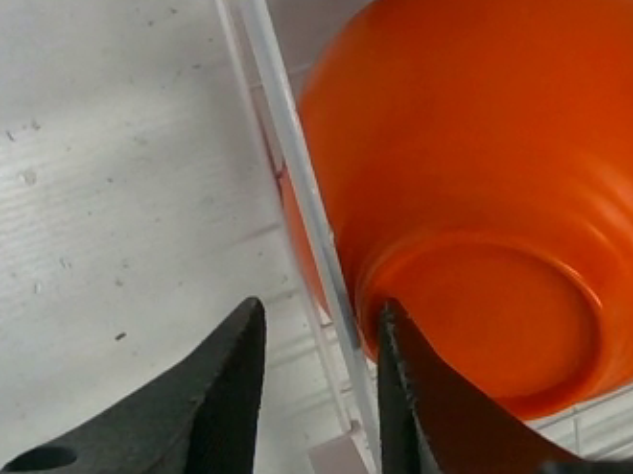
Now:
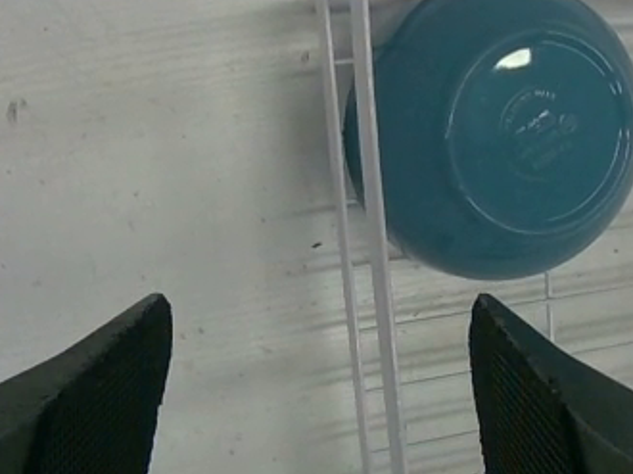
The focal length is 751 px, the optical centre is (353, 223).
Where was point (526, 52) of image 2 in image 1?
out of view
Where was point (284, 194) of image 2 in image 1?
out of view
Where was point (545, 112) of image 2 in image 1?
out of view
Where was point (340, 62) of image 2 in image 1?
out of view
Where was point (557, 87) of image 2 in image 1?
out of view
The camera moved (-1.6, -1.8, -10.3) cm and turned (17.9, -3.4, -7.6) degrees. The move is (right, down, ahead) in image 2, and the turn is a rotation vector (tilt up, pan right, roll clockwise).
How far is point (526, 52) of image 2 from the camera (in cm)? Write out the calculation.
In image 1: out of view, so can't triangulate
Estimated depth ≈ 24.8 cm
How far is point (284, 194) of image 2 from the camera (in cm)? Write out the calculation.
In image 1: out of view, so can't triangulate
Estimated depth ≈ 32.8 cm
